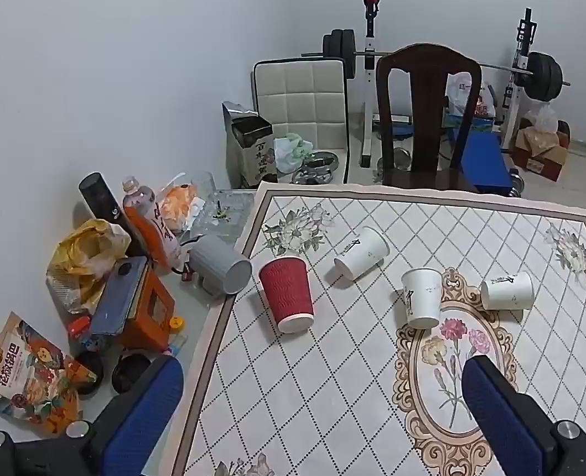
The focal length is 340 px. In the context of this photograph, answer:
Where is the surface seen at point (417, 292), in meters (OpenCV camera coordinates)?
(0.207, 0.090, 0.535)

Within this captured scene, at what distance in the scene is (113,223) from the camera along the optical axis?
23.87 inches

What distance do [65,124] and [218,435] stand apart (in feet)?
2.060

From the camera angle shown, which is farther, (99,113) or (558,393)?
(99,113)

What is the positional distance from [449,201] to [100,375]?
86.4 cm

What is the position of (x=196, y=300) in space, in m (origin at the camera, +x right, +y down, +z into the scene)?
(-0.199, 0.125, 0.666)

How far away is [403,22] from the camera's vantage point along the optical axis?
6.116ft

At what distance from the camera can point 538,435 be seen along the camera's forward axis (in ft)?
0.186

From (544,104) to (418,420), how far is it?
2246 mm

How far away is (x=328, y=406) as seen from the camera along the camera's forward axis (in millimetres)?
481

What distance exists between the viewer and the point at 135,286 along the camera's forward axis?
539 mm

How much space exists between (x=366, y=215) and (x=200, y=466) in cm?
61.1

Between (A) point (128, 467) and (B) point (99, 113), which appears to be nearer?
(A) point (128, 467)

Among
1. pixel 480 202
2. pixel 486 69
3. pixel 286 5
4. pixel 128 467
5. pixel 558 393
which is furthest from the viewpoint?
pixel 486 69

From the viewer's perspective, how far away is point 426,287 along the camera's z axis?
0.534m

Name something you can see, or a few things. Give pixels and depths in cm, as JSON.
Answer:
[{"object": "red ribbed cup", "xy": [288, 295], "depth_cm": 55.9}, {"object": "patterned tablecloth", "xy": [373, 408], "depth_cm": 46.6}, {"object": "white cup", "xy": [362, 254], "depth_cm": 61.3}, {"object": "grey cup", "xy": [221, 265], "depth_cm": 61.6}, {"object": "dark wooden chair", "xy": [423, 115], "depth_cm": 124.4}]

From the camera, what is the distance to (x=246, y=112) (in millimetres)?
1258

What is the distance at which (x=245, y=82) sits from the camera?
1388 millimetres
